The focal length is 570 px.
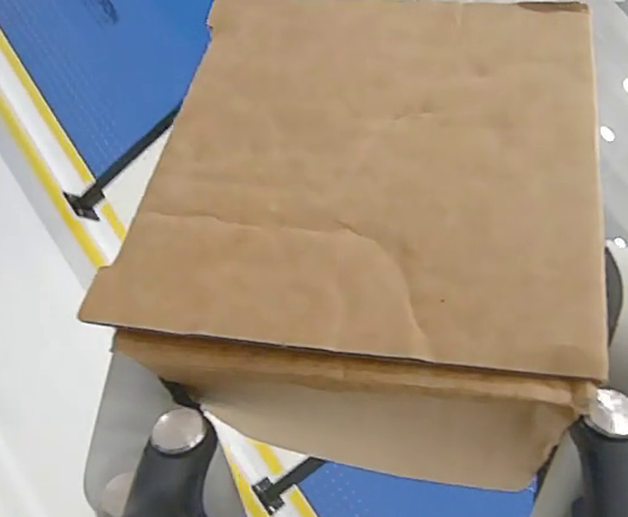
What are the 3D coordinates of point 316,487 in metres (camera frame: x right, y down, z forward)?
(0.012, 0.762, 1.949)

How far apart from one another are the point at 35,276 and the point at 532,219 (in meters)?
1.79

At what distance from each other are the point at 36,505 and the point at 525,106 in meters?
1.46

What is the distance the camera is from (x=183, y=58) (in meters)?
1.94

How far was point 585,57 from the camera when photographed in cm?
10.1

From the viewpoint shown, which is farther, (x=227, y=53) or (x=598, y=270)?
(x=227, y=53)

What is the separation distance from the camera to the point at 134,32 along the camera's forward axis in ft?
6.44

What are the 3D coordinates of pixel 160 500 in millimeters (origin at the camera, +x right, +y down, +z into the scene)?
(-21, 34, 85)

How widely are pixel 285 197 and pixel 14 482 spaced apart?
4.684 feet

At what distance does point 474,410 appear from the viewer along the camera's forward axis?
0.276 ft

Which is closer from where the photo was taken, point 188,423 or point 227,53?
point 188,423

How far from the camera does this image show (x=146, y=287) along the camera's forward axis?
0.10 meters

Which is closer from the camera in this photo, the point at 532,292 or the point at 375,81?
the point at 532,292

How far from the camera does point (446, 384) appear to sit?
0.08 metres

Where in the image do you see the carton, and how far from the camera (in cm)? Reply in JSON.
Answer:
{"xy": [372, 186], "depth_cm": 9.5}

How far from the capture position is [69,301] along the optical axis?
5.760ft

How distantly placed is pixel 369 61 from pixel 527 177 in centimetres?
3.8

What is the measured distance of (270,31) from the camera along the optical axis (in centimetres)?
11.7
